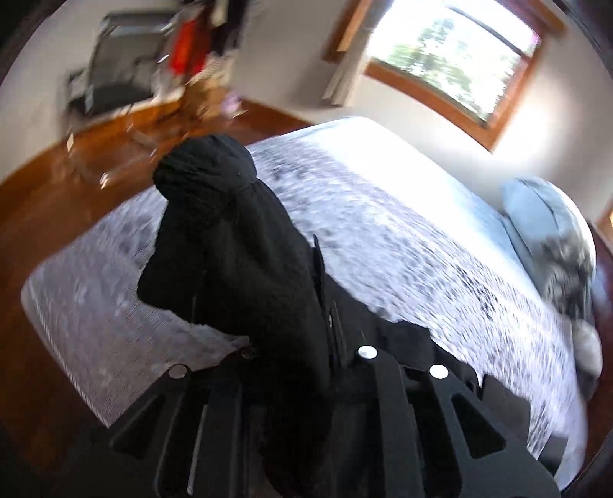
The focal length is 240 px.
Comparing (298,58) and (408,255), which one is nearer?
(408,255)

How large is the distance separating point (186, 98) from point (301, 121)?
102.6 cm

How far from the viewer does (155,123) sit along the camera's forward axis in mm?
1401

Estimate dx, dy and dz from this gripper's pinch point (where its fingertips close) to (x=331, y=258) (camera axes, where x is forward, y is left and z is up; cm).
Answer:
(22.9, -3.6, 2.5)

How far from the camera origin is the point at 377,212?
1.710 ft

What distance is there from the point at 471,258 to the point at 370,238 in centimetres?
39.5

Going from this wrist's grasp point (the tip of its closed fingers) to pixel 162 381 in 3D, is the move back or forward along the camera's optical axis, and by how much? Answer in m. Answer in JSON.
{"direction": "back", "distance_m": 0.073}

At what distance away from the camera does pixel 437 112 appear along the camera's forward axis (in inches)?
55.74

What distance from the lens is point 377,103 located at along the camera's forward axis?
61.06 inches

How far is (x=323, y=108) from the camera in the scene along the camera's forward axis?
1.751 m

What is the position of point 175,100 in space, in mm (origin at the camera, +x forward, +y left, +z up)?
(1441, 1109, 1263)

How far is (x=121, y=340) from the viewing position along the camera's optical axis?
17.1cm

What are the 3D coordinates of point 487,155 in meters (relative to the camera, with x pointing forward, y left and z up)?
(1.378, -1.453, 0.782)

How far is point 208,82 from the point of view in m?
1.419

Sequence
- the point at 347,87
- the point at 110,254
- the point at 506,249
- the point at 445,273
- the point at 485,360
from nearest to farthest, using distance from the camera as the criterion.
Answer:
1. the point at 110,254
2. the point at 485,360
3. the point at 445,273
4. the point at 506,249
5. the point at 347,87

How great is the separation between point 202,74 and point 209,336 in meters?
1.979

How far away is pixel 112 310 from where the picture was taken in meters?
0.185

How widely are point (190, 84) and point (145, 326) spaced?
1.869 metres

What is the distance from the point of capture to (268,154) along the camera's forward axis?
53.7 cm

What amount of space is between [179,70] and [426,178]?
5.676 ft

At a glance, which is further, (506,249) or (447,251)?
(506,249)

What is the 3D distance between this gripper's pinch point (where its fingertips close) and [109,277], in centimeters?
24.6

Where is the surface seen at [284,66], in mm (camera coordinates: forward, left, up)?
(1613, 211, 1647)

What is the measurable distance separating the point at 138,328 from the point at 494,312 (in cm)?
68.6

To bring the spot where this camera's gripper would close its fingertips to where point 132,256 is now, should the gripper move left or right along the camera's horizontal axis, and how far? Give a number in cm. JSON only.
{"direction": "left", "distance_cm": 21.9}

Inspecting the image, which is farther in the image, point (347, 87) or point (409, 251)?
point (347, 87)

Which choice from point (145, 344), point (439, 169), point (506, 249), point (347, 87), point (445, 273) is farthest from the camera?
point (347, 87)
